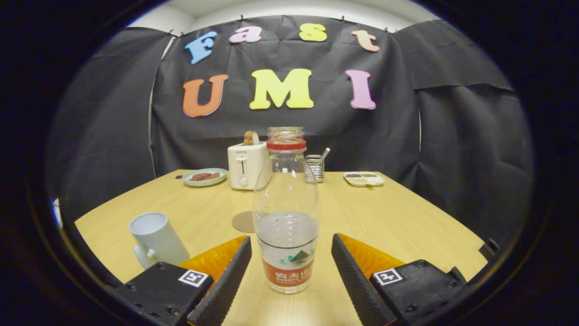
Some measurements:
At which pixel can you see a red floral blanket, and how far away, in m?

I don't see a red floral blanket.

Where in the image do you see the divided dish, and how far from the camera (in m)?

(364, 179), 0.570 metres

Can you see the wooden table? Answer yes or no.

Yes

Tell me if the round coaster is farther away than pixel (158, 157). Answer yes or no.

No

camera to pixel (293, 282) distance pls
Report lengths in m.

Estimated at 0.141 metres.

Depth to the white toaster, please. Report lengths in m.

0.513 metres, roughly.

